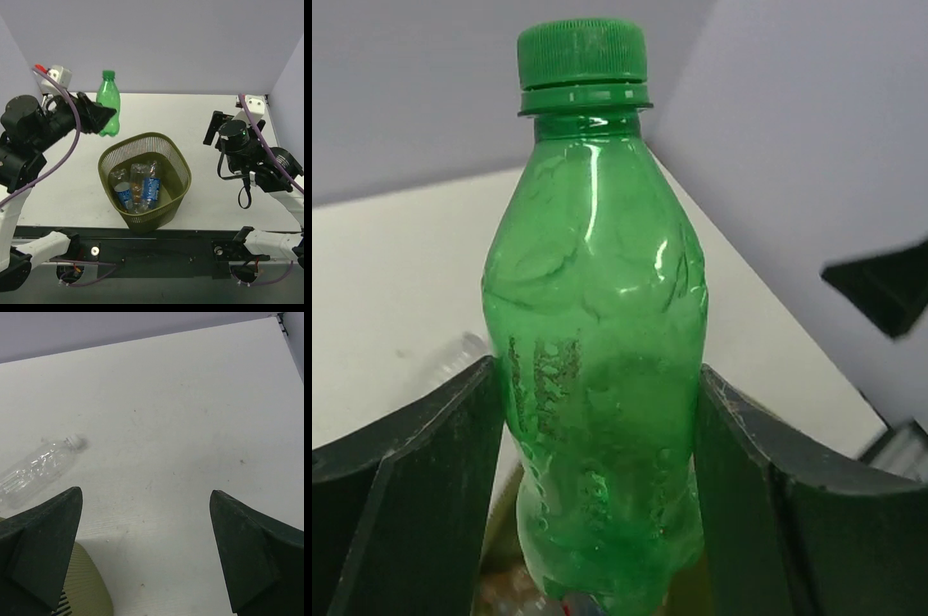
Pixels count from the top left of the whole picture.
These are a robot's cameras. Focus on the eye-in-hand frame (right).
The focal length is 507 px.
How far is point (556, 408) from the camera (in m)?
0.122
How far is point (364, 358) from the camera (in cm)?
59.7
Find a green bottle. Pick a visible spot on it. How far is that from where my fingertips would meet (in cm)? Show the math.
Where the fingertips would meet: at (596, 372), depth ≈ 14.9 cm
Green bottle: at (591, 296), depth ≈ 11.1 cm
Ahead = object depth − fingertip depth = 11.1 − 14.9 = -3.8 cm
Right of the fingertips ≈ 0.0 cm
Down from the fingertips ≈ -2.1 cm
Total distance = √(ahead² + right² + down²) = √((-3.8)² + 0.0² + (-2.1)²) = 4.3 cm
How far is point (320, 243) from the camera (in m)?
0.658
